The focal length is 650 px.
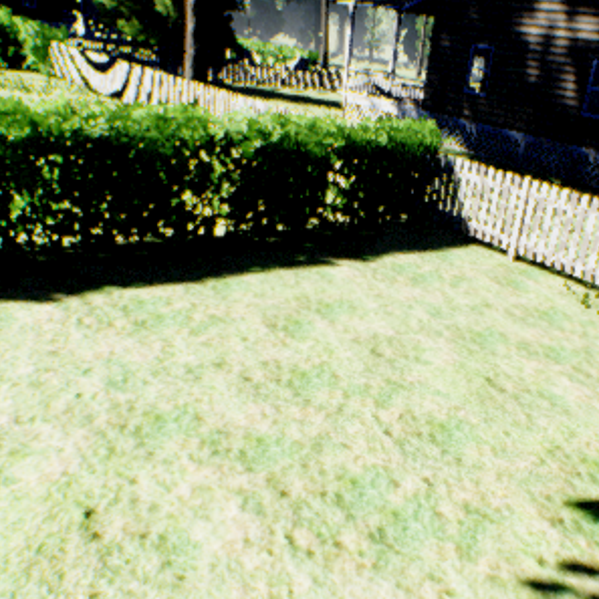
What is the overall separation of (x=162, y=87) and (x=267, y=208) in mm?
12581

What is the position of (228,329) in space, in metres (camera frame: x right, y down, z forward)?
(-0.72, 0.37, 7.34)

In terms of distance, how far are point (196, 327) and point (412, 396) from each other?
2.56m

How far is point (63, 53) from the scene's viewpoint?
28.2 m

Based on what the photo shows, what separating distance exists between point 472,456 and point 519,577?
4.55ft

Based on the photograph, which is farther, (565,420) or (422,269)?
(422,269)

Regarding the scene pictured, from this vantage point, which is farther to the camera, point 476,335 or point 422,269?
point 422,269

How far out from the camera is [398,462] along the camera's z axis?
5079 millimetres

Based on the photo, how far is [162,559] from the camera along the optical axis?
4041mm

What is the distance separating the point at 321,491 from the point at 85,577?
163 cm

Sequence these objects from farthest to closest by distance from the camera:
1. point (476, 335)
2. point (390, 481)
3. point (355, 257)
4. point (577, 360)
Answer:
1. point (355, 257)
2. point (476, 335)
3. point (577, 360)
4. point (390, 481)

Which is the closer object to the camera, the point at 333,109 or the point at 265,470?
the point at 265,470

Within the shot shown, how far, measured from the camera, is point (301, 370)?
21.4 feet

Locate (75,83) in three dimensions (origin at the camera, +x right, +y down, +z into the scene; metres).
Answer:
(-8.64, -8.48, 29.07)

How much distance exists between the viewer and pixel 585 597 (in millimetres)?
3734

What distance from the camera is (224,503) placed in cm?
456

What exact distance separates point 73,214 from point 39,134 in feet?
3.19

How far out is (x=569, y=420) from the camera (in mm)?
5833

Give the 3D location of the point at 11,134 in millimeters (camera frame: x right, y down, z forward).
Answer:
(-3146, -1802, 8221)

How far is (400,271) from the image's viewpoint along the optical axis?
9.78m

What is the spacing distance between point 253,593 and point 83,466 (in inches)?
69.6

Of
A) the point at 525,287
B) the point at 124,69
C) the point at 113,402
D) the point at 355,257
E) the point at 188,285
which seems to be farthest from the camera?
the point at 124,69

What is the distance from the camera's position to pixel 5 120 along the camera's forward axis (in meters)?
8.02
